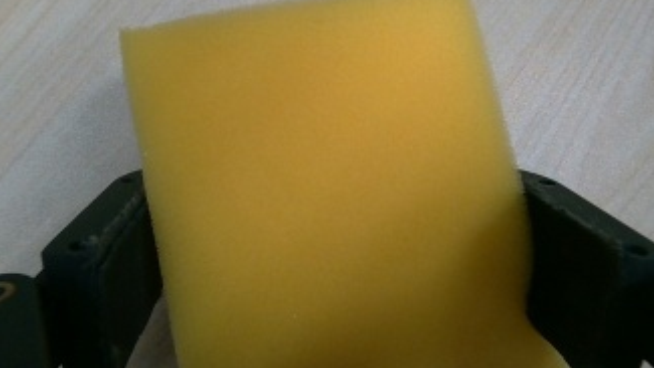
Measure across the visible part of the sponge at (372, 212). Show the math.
Actual span ≈ 6.8 cm
Edges: (159, 251), (519, 186)
Span in pixels = √((519 - 159)² + (251 - 186)²) = 366 px
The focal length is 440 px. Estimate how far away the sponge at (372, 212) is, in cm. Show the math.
Distance from the camera = focal length · actual span / span in pixels = 440 · 6.8 / 366 = 8.2 cm
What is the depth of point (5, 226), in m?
0.10
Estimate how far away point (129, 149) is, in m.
0.11
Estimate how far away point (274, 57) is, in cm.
7.8
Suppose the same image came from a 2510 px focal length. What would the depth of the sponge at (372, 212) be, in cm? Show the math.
Distance from the camera = focal length · actual span / span in pixels = 2510 · 6.8 / 366 = 46.6 cm
